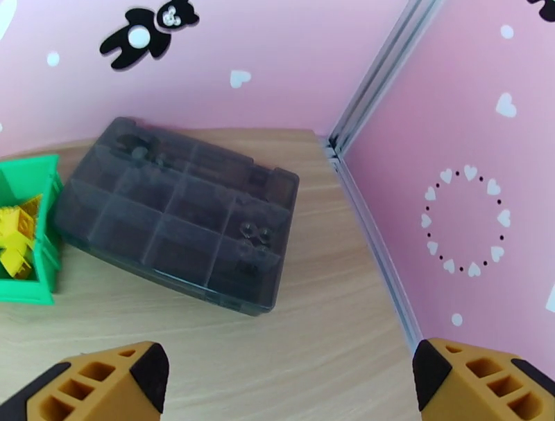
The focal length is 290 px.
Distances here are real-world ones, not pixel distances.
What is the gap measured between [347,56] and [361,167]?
232mm

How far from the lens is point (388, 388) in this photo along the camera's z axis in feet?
1.110

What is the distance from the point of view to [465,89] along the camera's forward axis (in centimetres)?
34.2

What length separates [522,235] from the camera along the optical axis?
11.40 inches

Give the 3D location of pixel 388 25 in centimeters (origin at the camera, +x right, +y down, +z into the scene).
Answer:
(17.3, -33.0, 39.3)

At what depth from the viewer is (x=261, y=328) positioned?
1.107 feet

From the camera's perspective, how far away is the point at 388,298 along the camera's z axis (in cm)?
42.2

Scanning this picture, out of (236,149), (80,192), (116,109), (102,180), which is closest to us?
(80,192)

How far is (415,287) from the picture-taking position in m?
0.472

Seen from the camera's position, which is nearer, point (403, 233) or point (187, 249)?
point (187, 249)

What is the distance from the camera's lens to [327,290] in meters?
0.396

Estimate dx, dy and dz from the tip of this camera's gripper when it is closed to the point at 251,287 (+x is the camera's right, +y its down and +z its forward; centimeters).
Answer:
(-4.0, 2.4, 21.0)

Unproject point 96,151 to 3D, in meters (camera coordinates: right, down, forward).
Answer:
(-0.255, -0.089, 0.316)

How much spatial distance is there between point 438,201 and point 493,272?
0.148 meters

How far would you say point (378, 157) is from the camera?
1.751ft

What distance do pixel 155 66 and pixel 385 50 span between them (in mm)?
385

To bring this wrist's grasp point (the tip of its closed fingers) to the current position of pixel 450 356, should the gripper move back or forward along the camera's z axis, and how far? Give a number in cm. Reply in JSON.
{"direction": "back", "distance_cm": 1.8}

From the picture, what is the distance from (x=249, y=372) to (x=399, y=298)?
27.1 cm

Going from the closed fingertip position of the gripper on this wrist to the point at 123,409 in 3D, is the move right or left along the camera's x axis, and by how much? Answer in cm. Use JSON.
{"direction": "left", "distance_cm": 4.8}

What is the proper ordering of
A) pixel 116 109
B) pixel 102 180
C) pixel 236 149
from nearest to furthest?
pixel 102 180 → pixel 116 109 → pixel 236 149

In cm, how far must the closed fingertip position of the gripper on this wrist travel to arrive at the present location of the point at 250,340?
25.8

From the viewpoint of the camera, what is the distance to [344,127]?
0.579m

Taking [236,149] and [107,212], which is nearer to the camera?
[107,212]

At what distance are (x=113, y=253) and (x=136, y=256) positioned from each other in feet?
0.091

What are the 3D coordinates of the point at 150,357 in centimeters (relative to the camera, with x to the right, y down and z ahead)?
(-4.5, 4.6, 7.9)

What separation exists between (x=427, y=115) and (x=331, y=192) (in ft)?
0.709
